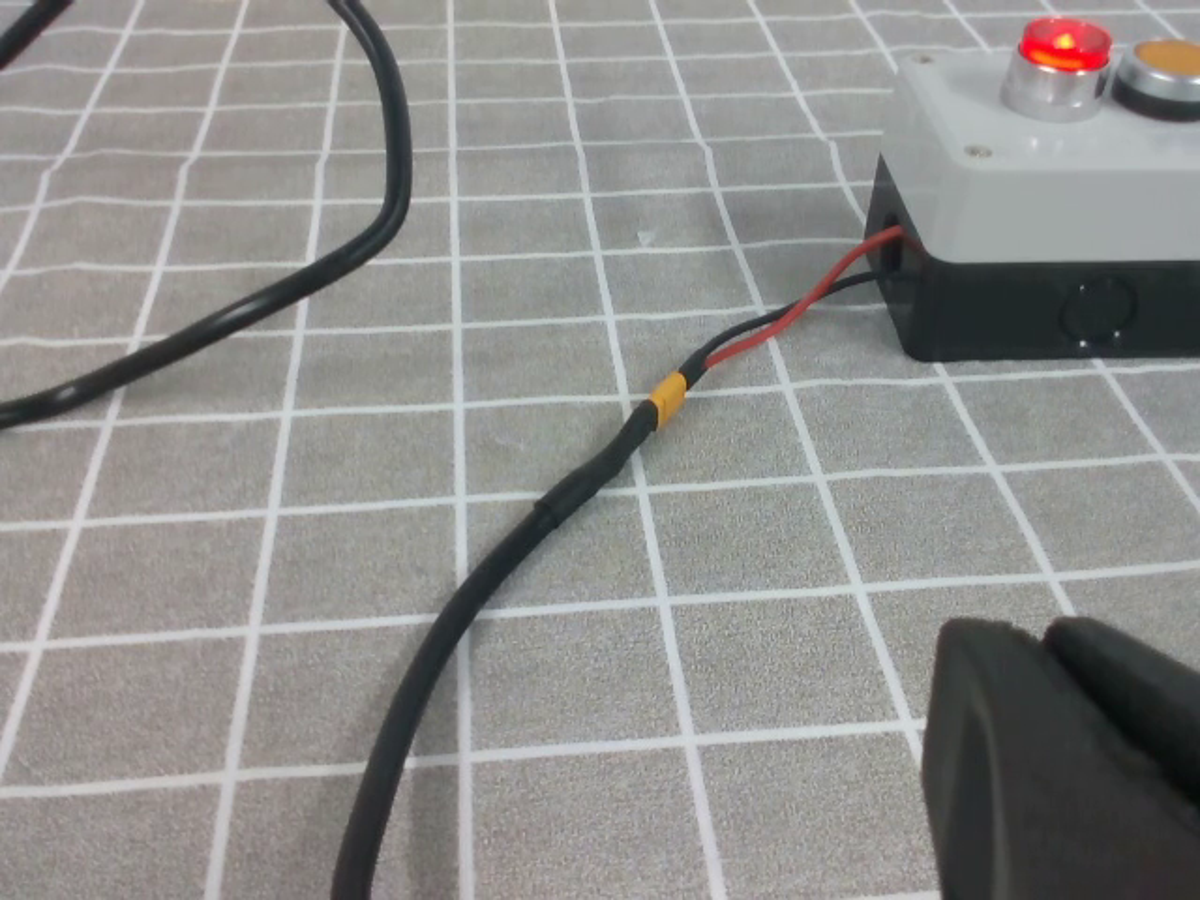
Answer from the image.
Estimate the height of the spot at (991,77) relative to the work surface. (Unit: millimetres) 67 millimetres
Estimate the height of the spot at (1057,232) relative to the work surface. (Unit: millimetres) 45 millimetres
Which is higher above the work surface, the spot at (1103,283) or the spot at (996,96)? the spot at (996,96)
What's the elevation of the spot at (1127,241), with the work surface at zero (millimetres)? 42 millimetres
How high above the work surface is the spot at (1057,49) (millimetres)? 84 millimetres
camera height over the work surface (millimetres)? 210 millimetres
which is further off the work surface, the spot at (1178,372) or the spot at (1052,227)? the spot at (1052,227)
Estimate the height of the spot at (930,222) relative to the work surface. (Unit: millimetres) 43 millimetres
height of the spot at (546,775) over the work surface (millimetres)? 0 millimetres
